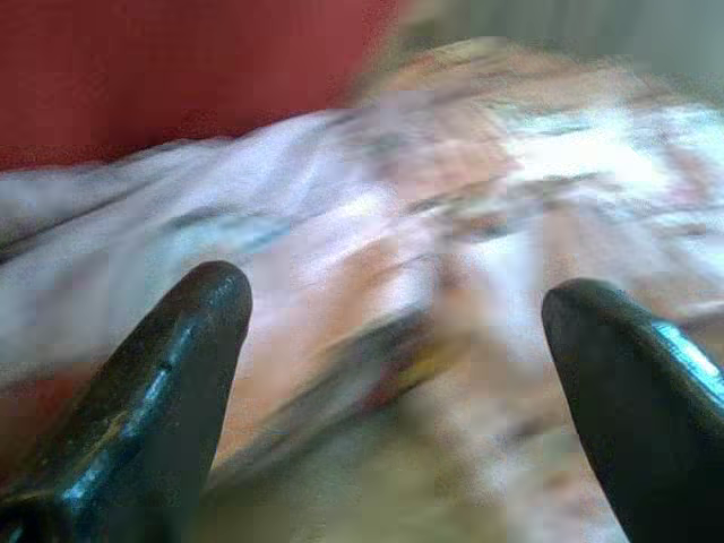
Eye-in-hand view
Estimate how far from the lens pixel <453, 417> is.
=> It's 0.335m away.
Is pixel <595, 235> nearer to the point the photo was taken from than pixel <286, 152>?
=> yes
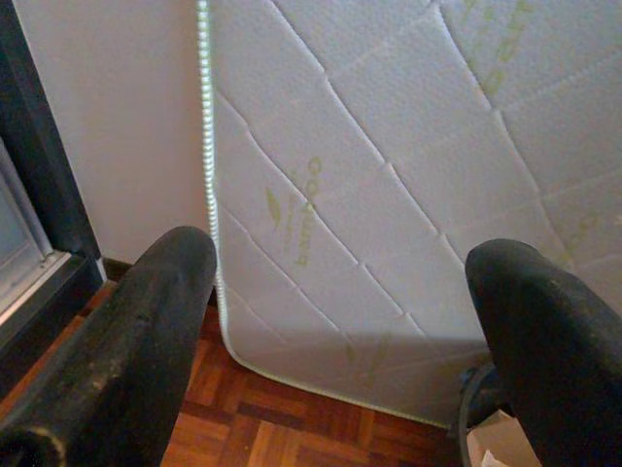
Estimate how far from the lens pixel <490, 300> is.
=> It's 0.089m away.
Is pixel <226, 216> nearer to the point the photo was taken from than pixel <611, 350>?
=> no
